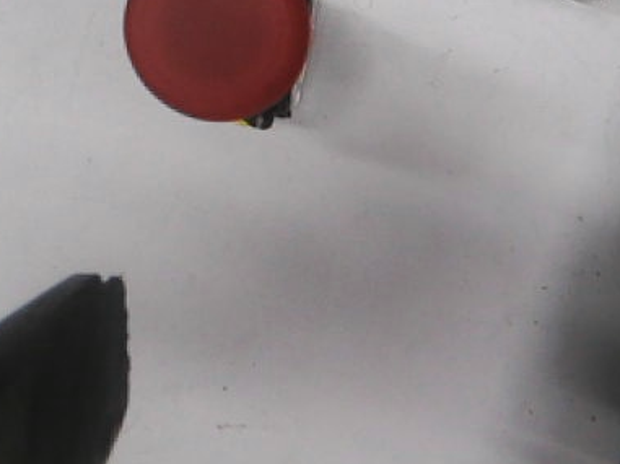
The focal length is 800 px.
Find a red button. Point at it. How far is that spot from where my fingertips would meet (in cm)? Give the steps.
Where the fingertips would meet: at (390, 372), depth ≈ 11.6 cm
Red button: at (217, 15), depth ≈ 16.8 cm
Ahead = object depth - fingertip depth = 16.8 - 11.6 = 5.2 cm
Right of the fingertips ≈ -3.6 cm
Down from the fingertips ≈ -6.0 cm
Straight-line distance = √(ahead² + right² + down²) = √(5.2² + (-3.6)² + (-6.0)²) = 8.7 cm
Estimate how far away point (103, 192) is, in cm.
24.3
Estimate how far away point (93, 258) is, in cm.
24.4
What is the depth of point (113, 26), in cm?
24.0
